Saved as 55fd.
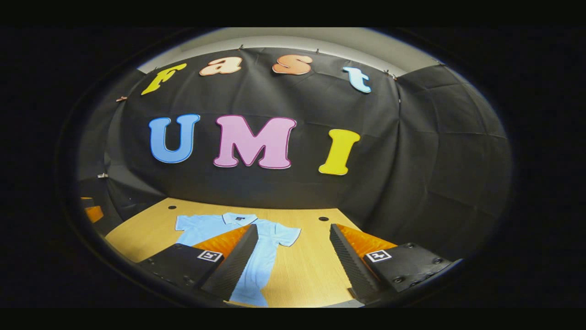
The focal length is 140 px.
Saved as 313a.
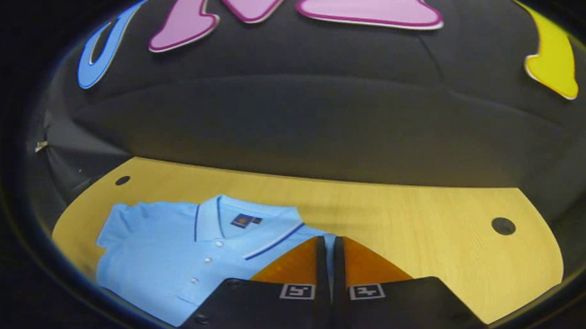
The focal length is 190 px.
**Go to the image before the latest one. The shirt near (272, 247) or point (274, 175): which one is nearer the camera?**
shirt near (272, 247)

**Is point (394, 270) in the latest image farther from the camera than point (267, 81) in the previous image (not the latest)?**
No.

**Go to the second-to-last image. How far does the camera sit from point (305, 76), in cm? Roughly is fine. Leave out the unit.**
48

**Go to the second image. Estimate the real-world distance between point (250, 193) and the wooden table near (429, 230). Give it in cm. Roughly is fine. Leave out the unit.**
34

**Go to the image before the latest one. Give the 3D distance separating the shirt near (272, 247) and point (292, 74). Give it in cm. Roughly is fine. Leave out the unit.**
86

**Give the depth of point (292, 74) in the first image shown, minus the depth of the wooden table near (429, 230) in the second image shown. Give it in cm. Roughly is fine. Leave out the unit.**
24

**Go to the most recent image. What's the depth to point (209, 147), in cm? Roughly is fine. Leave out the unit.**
38

